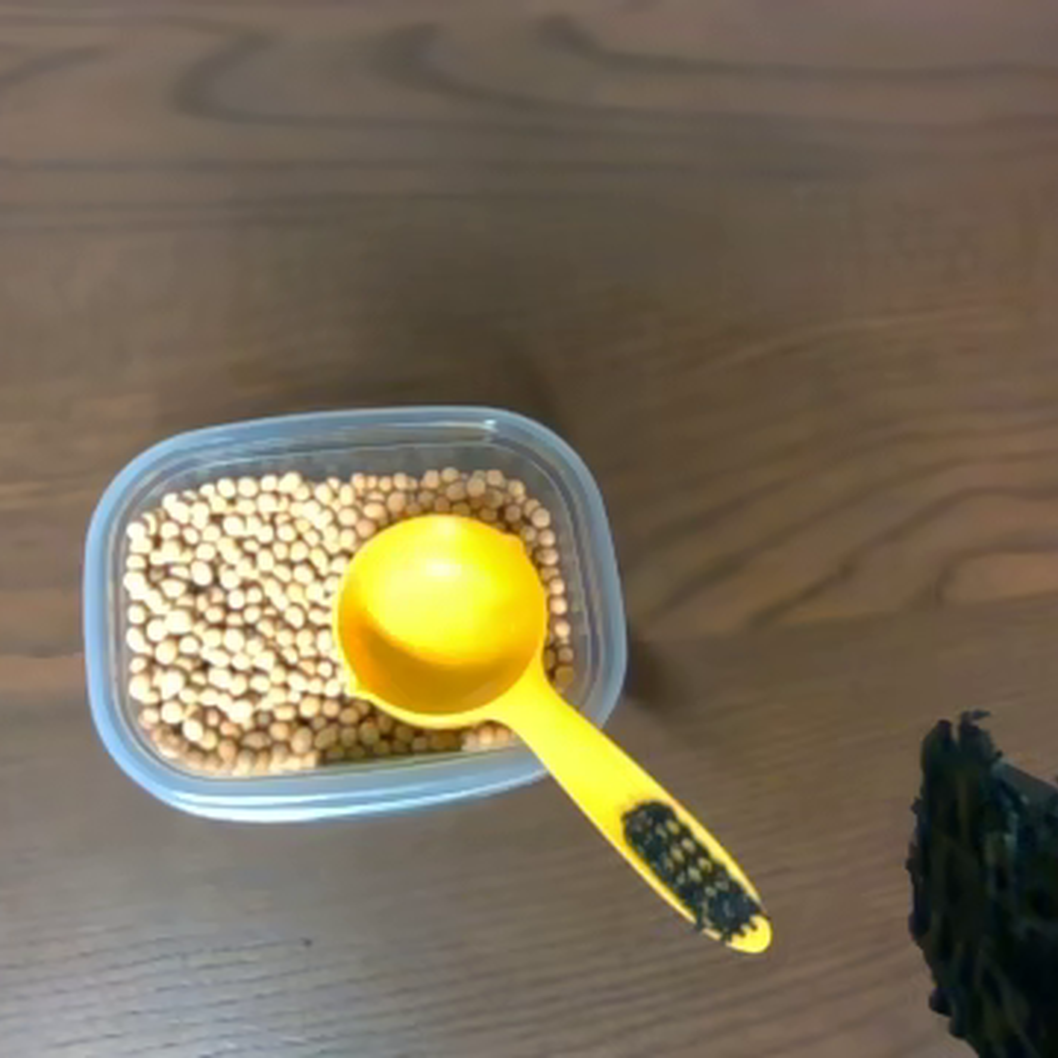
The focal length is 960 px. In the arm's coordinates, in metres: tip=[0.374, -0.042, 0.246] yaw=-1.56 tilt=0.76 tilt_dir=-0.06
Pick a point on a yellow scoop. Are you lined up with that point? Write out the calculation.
Yellow scoop: pixel (445, 618)
Going straight down, the gripper lands at: (361, 854)
Error right in the picture ≈ 0.023 m
Error up in the picture ≈ 0.070 m
Picture right, in the arm's axes = (cos(yaw), sin(yaw)) = (cos(-1.56), sin(-1.56)) = (0.011, -1.000)
Picture up, in the arm's axes = (-sin(yaw), cos(yaw)) = (1.000, 0.011)
Move = error right × picture right + error up × picture up = 0.023 × (0.011, -1.000) + 0.070 × (1.000, 0.011) = (0.070, -0.022) m
Target = tip + move = (0.374, -0.042) + (0.070, -0.022) = (0.444, -0.064) m
Distance to move = √(0.070² + (-0.022)²) = 0.073 m
Lined up (within 0.02 m)? 0.073 ≥ 0.02, so no
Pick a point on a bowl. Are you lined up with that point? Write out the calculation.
Bowl: pixel (398, 439)
Going straight down, the gripper lands at: (361, 854)
Error right in the picture ≈ 0.007 m
Error up in the picture ≈ 0.127 m
Picture right, in the arm's axes = (cos(yaw), sin(yaw)) = (cos(-1.56), sin(-1.56)) = (0.011, -1.000)
Picture up, in the arm's axes = (-sin(yaw), cos(yaw)) = (1.000, 0.011)
Move = error right × picture right + error up × picture up = 0.007 × (0.011, -1.000) + 0.127 × (1.000, 0.011) = (0.127, -0.006) m
Target = tip + move = (0.374, -0.042) + (0.127, -0.006) = (0.501, -0.048) m
Distance to move = √(0.127² + (-0.006)²) = 0.127 m
Lined up (within 0.02 m)? 0.127 ≥ 0.02, so no
